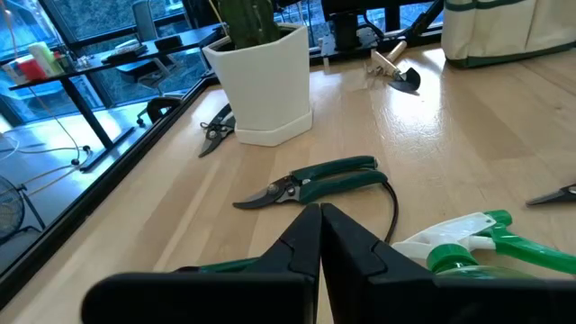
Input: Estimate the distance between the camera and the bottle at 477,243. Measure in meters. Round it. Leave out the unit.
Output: 0.20
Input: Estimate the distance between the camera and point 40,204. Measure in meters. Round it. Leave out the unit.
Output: 2.24
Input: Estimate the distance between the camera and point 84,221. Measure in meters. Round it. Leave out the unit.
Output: 0.37
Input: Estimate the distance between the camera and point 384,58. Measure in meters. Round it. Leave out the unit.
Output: 0.54
